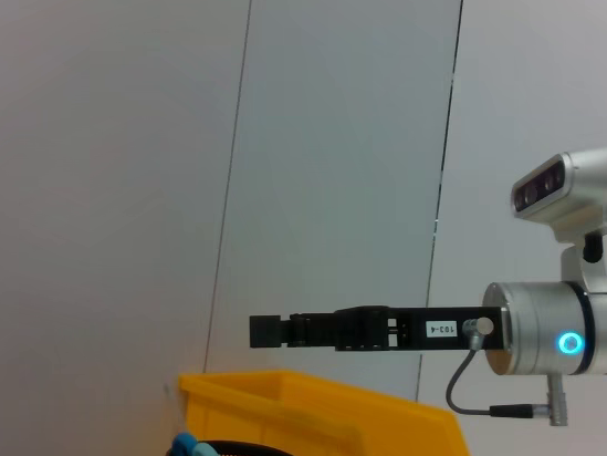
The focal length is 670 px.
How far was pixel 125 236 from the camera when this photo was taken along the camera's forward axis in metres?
0.51

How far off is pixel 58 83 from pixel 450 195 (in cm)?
58.2

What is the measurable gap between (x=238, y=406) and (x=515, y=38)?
62.2 cm

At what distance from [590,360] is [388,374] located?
47.0 centimetres

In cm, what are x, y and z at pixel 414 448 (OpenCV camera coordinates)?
(9.3, 18.5, 56.5)

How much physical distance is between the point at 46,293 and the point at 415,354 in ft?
1.82

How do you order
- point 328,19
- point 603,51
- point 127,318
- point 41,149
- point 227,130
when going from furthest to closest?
point 603,51
point 328,19
point 227,130
point 127,318
point 41,149

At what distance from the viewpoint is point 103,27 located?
483 mm

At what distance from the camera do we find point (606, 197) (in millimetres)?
380

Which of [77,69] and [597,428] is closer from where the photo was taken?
[77,69]

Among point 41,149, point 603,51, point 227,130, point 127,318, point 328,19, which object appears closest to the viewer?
point 41,149

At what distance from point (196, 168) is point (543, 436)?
538 millimetres

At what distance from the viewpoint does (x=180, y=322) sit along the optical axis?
1.831 feet

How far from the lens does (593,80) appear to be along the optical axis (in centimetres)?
82.9

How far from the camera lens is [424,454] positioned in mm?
559

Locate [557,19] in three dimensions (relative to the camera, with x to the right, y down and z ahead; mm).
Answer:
(318, -261, 862)

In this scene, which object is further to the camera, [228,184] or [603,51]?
[603,51]

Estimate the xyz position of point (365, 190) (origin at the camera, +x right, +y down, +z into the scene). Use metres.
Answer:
(0.071, -0.042, 0.771)

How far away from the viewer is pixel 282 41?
25.23 inches

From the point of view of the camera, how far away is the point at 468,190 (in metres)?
0.90

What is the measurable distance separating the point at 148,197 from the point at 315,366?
11.45 inches

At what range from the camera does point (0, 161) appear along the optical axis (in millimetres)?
427

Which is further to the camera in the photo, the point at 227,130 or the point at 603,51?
the point at 603,51
